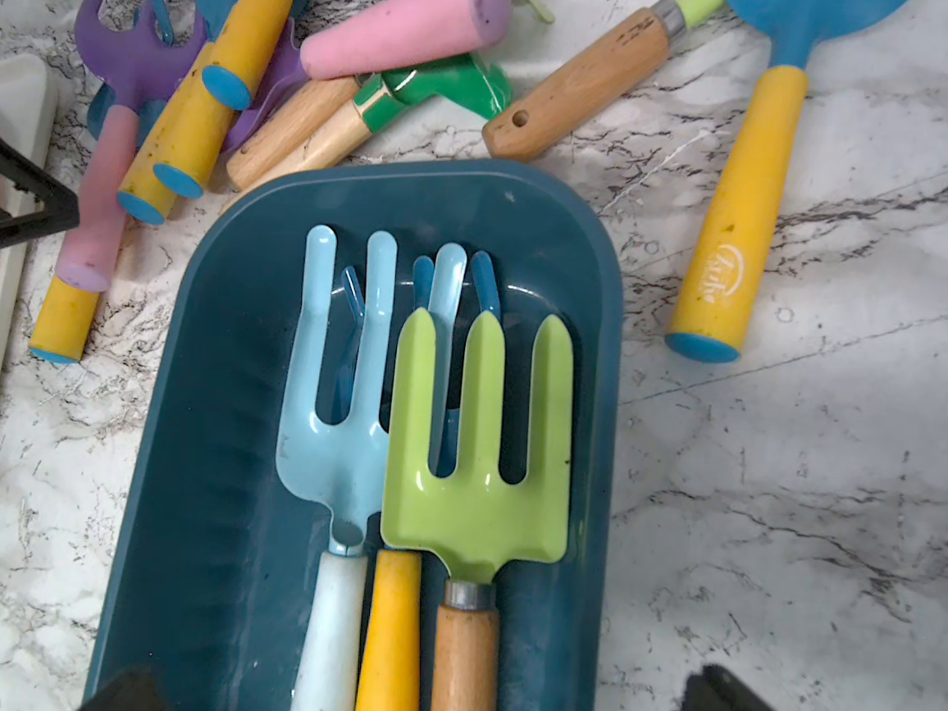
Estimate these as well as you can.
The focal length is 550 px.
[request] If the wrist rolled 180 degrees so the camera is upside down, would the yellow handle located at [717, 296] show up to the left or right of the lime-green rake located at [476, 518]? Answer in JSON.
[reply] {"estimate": "left"}
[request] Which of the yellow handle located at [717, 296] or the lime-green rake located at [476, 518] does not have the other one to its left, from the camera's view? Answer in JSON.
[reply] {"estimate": "the lime-green rake"}
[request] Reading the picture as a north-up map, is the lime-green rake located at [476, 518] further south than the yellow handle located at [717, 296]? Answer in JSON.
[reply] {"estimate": "yes"}
